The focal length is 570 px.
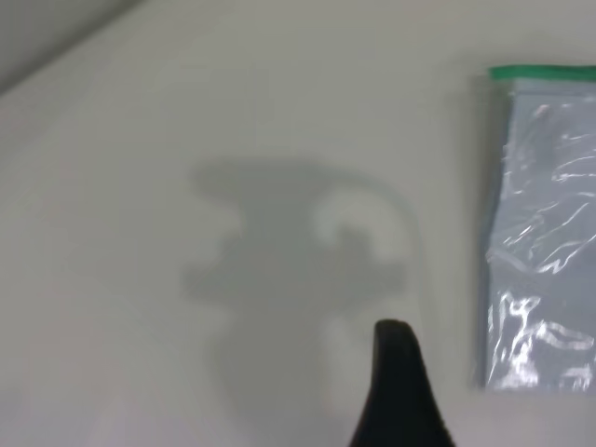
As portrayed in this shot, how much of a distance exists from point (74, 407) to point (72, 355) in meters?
0.04

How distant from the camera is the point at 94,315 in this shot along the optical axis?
0.43 m

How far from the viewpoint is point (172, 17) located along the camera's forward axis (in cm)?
41.9

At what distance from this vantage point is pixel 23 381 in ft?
1.40

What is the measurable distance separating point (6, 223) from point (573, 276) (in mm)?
422

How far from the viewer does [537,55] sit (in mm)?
427

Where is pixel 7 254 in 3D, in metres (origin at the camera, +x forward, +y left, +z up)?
(0.422, 0.217, -0.018)

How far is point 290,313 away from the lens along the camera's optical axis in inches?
16.94

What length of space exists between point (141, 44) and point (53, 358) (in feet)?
0.79

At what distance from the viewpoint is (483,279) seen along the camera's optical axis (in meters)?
0.43

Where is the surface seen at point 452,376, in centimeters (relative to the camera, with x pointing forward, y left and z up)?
(43.5, -11.2, -11.1)

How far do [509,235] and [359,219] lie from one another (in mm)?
113

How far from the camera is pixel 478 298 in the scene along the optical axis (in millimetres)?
432

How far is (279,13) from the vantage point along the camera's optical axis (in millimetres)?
422

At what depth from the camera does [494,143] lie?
0.43 metres

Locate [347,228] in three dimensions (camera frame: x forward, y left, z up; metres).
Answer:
(0.428, -0.033, 0.001)

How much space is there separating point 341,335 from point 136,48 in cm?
26.1

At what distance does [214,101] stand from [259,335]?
17.9cm
